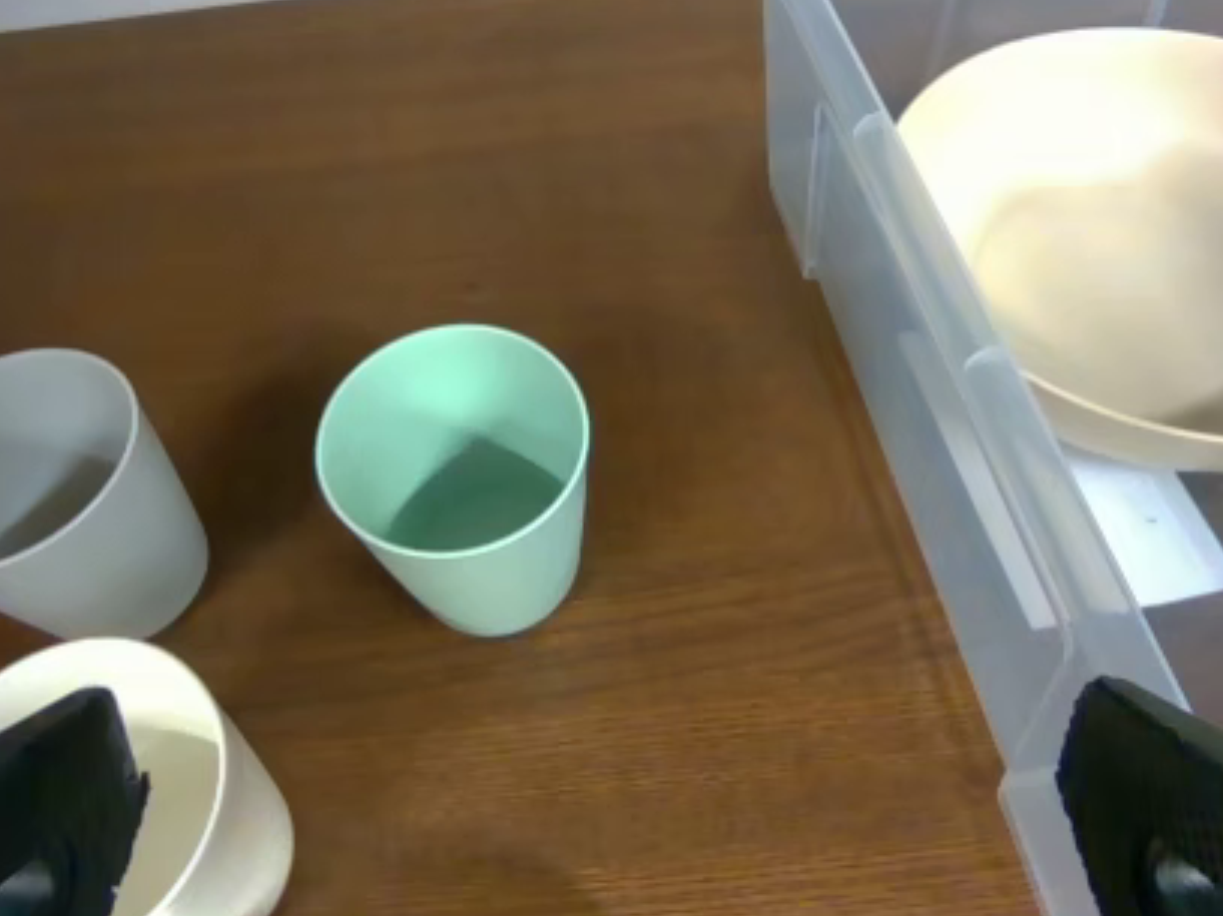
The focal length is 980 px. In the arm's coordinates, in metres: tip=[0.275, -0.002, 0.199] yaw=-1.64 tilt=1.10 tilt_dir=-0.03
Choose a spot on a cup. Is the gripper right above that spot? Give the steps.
Cup: pixel (22, 506)
Spot straight below the gripper: below the image
Error right in the image ≈ -0.211 m
Error up in the image ≈ 0.134 m
Image right, in the arm's axes = (cos(yaw), sin(yaw)) = (cos(-1.64), sin(-1.64)) = (-0.069, -0.998)
Image up, in the arm's axes = (-sin(yaw), cos(yaw)) = (0.998, -0.069)
Move = error right × image right + error up × image up = -0.211 × (-0.069, -0.998) + 0.134 × (0.998, -0.069) = (0.148, 0.201) m
Goal = tip + move = (0.275, -0.002) + (0.148, 0.201) = (0.423, 0.199) m
Length of the move = √(0.148² + 0.201²) = 0.250 m
Lined up (within 0.02 m)? 0.250 ≥ 0.02, so no
